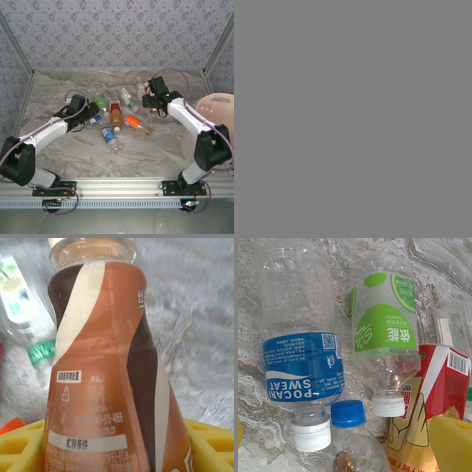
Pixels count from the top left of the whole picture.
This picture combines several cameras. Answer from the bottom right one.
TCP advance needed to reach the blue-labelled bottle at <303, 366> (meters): 0.046
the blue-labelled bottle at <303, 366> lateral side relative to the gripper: left
